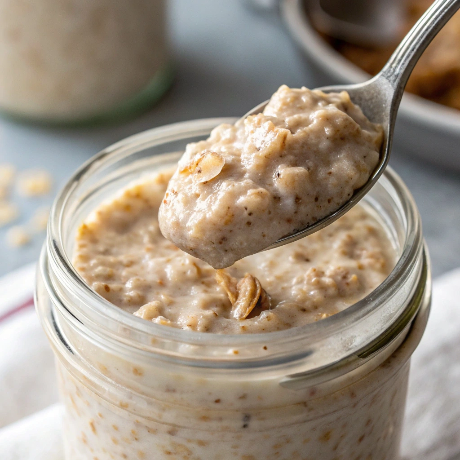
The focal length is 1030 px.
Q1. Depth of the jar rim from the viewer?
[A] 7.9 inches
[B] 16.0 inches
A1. A

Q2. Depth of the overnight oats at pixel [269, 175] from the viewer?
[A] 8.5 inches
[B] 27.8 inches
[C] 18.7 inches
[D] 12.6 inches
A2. A

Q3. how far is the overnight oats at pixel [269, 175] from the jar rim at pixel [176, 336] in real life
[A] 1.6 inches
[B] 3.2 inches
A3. A

